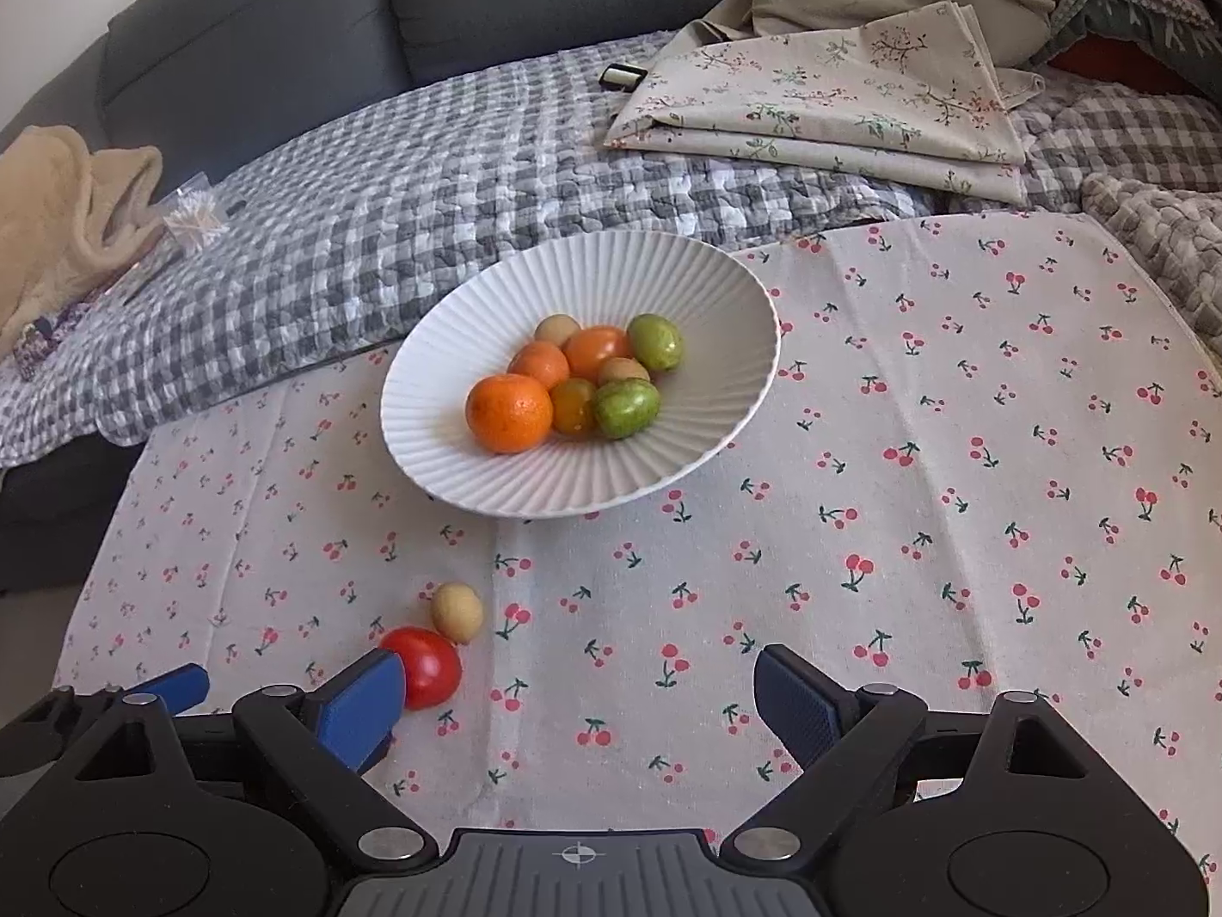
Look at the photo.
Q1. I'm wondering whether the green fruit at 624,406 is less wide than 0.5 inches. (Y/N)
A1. N.

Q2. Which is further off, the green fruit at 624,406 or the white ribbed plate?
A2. white ribbed plate

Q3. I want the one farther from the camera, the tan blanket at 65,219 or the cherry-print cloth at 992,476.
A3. tan blanket

